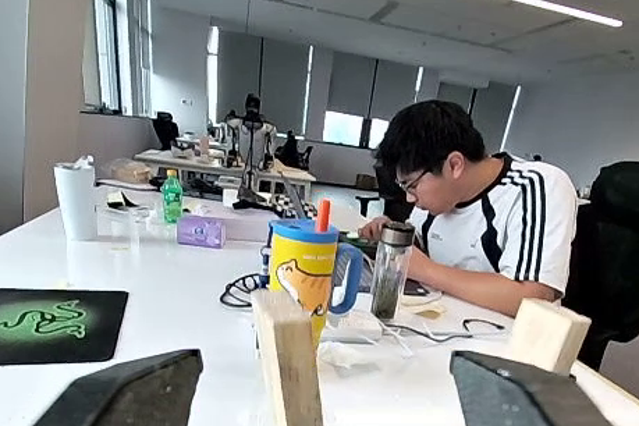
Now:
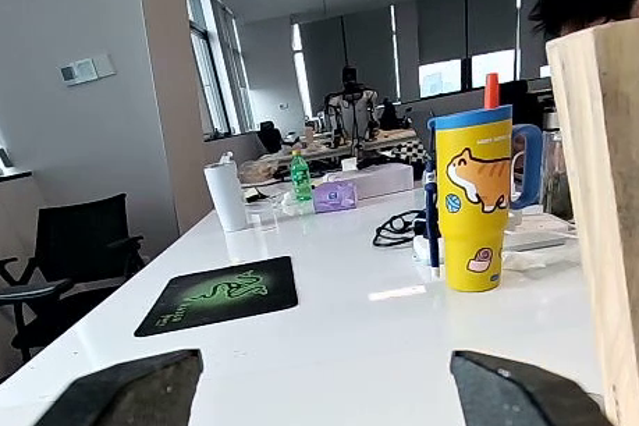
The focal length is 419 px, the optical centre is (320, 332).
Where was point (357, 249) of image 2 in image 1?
[202, 301]
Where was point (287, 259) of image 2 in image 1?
[123, 296]
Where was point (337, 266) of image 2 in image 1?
[173, 318]
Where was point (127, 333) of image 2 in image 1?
out of view
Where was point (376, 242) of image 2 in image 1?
[223, 299]
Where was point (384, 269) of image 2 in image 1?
[222, 333]
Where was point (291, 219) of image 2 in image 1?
[149, 242]
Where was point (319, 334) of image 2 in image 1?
hidden
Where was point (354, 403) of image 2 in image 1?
out of view
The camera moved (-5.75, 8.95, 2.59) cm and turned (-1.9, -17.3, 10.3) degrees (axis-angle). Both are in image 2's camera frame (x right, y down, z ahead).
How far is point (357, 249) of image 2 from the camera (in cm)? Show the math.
Same point in image 1: (202, 301)
Lens distortion: small
Without the rotation = (202, 301) rotated by (1.9, 17.3, -10.3) degrees = (326, 298)
Parallax in y = 298 − 249 = 49 px
Pixels from centre = 298 − 332 = -34 px
Depth = (focal length × move down − pixels from centre × move ahead) ÷ parallax = (419 × 8.95 − (-34) × 2.59) ÷ 49 = (3750.05 − (-88.06)) ÷ 49 = 3838.11 ÷ 49 = 78.3 cm
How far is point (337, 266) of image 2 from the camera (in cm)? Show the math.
Same point in image 1: (173, 318)
Lens distortion: small
Without the rotation = (173, 318) rotated by (1.9, 17.3, -10.3) degrees = (303, 319)
Parallax in y = 319 − 266 = 53 px
Pixels from centre = 319 − 332 = -13 px
Depth = (focal length × move down − pixels from centre × move ahead) ÷ parallax = (419 × 8.95 − (-13) × 2.59) ÷ 53 = (3750.05 − (-33.67)) ÷ 53 = 3783.72 ÷ 53 = 71.4 cm
